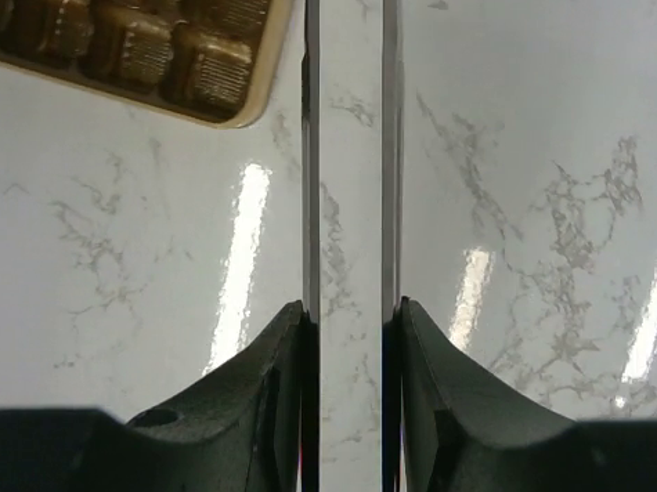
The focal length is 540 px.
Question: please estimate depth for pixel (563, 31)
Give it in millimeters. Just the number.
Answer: 328

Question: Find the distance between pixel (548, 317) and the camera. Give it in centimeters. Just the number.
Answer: 36.8

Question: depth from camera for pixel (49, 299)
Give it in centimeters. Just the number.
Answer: 37.0

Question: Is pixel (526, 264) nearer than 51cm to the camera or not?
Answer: Yes

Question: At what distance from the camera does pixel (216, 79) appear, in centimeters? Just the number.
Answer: 32.8

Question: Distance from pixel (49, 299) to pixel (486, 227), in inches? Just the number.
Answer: 11.6

